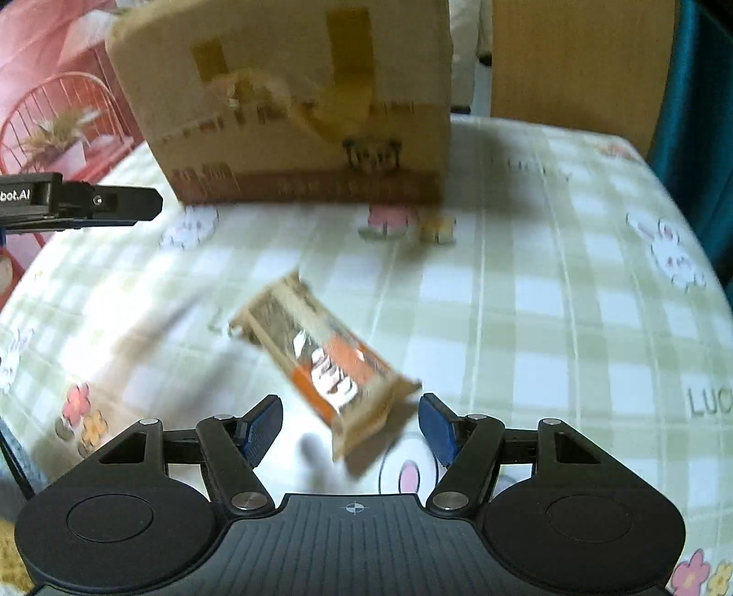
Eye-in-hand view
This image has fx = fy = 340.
| distance from the tall taped cardboard box at (298, 92) to the surface at (105, 369) (cm) | 28 |
| less depth (the surface at (385, 373) vs the tall taped cardboard box at (298, 92)) | surface at (385, 373) |
| measured distance the surface at (232, 236) to the checked tablecloth at (550, 298) (cm) | 27 |
| depth order the surface at (232, 236) vs the surface at (312, 288) - farther | surface at (232, 236) |
| the checked tablecloth at (550, 298) z distance from camera (cm) | 21 |
| measured depth of the surface at (410, 110) (cm) | 21 |
| the surface at (216, 430) compared to the surface at (218, 488), nearer | surface at (218, 488) |
| distance between the surface at (312, 288) and the surface at (385, 373) (cm) | 12 |
